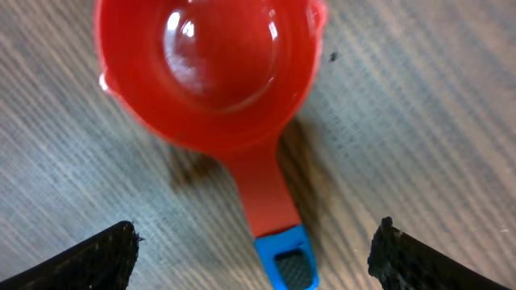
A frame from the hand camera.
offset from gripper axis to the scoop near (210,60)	2 cm left / 6 cm up
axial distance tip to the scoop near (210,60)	4 cm
